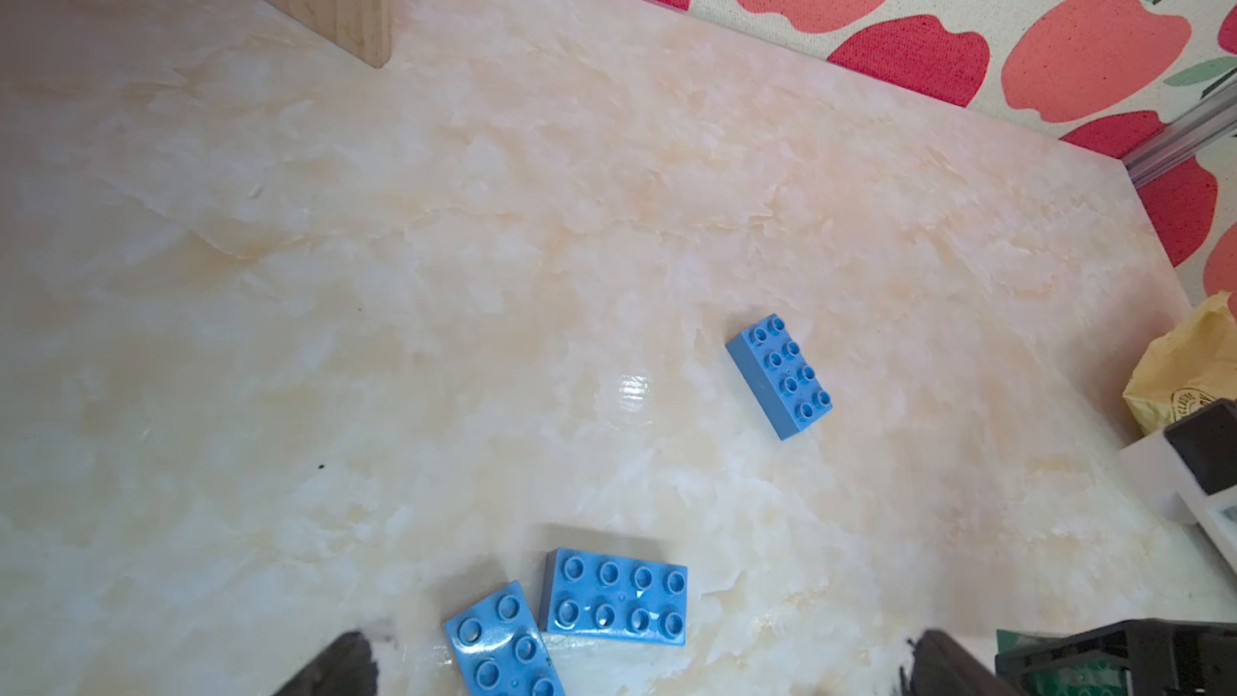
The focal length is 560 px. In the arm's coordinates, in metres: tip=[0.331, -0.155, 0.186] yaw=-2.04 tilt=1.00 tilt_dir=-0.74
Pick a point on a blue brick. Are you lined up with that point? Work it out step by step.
Blue brick: pixel (502, 661)
Going straight down, the gripper lands at: (500, 651)
Gap right in the picture ≈ 0.002 m
Gap up in the picture ≈ -0.004 m
Picture right, in the arm's axes = (cos(yaw), sin(yaw)) = (cos(-2.04), sin(-2.04)) = (-0.452, -0.892)
Picture up, in the arm's axes = (-sin(yaw), cos(yaw)) = (0.892, -0.452)
Move = gap right × picture right + gap up × picture up = 0.002 × (-0.452, -0.892) + (-0.004) × (0.892, -0.452) = (-0.004, 0.000) m
New position = tip + move = (0.331, -0.155) + (-0.004, 0.000) = (0.327, -0.155) m
Distance to move = √((-0.004)² + 0.000²) = 0.004 m
Lined up (within 0.02 m)? 0.004 < 0.02, so yes
